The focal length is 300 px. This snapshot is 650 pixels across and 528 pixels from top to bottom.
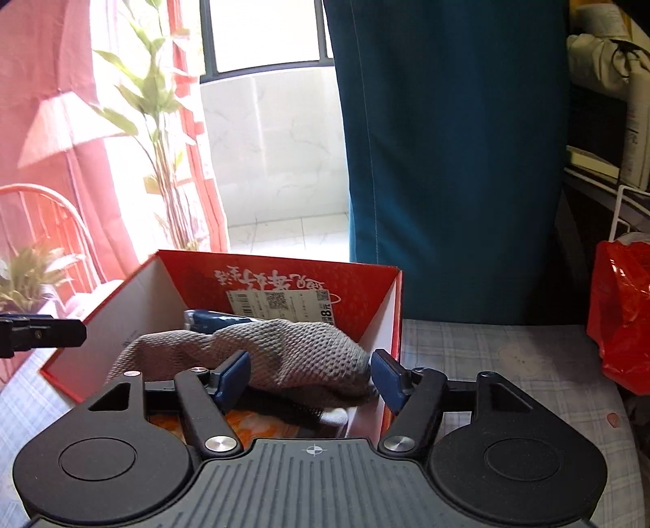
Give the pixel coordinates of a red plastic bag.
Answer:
(620, 317)

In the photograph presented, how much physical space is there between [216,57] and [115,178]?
153.9cm

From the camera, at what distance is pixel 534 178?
243 mm

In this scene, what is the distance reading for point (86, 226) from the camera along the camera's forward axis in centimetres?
50.8

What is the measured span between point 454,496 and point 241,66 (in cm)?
211.8

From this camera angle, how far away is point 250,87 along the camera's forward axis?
1541mm

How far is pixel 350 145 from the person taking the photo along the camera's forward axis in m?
0.325

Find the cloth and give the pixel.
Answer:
(284, 345)

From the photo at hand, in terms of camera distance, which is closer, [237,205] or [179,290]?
[179,290]

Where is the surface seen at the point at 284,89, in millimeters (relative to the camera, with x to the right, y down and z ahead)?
(-154, -1177, 1558)

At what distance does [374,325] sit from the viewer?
0.998 feet

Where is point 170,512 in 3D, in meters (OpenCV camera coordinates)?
(-0.023, 0.038, 0.036)

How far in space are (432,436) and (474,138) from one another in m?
0.306

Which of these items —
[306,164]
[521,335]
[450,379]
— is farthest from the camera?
[306,164]

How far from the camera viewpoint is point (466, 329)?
1.273ft

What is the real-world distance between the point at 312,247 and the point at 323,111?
33.72 inches

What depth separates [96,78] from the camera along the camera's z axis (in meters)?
0.413

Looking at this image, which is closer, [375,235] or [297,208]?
[375,235]

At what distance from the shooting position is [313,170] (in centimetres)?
186.3
